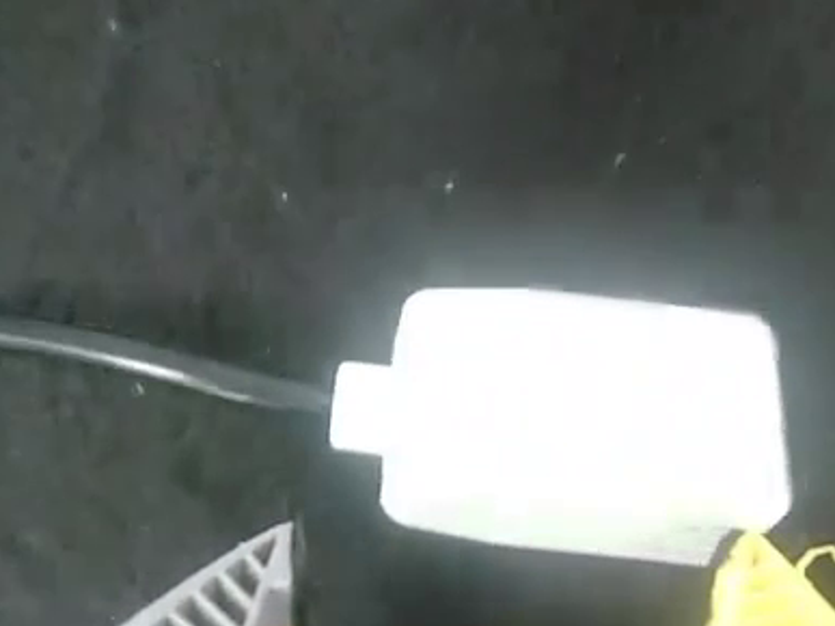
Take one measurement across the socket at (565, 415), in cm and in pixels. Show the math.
Real size ~ 3.5 cm
Endpoints: (550, 549), (579, 293)
Size in pixels = sqrt((579 - 550)**2 + (549 - 293)**2) = 258 px
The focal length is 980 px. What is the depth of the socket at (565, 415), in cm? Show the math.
Depth = focal length * real size / size in pixels = 980 * 3.5 / 258 = 13.3 cm
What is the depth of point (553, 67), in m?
0.159
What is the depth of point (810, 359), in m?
0.157
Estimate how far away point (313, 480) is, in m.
0.154
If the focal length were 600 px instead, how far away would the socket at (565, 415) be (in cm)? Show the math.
Depth = focal length * real size / size in pixels = 600 * 3.5 / 258 = 8.1 cm
